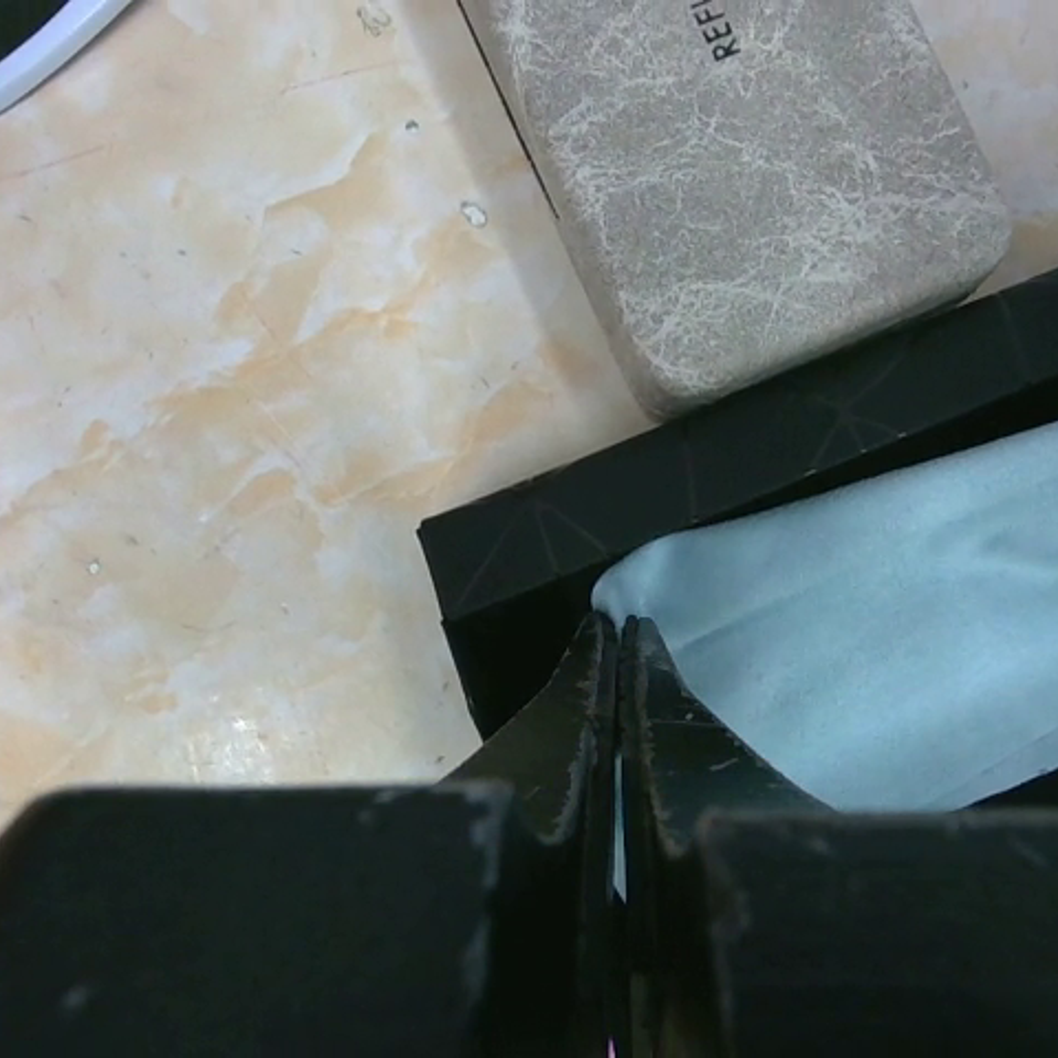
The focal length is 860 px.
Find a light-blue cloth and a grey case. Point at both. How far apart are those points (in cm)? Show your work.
Light-blue cloth: pixel (946, 629), depth ≈ 15.0 cm
Grey case: pixel (765, 175), depth ≈ 13.7 cm
Offset in the image plane ≈ 8.1 cm
Depth offset = 15.0 − 13.7 = 1.3 cm
Total distance = √(offset in the image plane² + depth offset²) = √(8.1² + 1.3²) = 8.2 cm
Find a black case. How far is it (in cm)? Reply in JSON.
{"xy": [1034, 353], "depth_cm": 13.8}
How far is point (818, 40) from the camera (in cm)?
13.8
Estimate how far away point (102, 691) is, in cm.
16.6
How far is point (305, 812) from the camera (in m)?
0.034
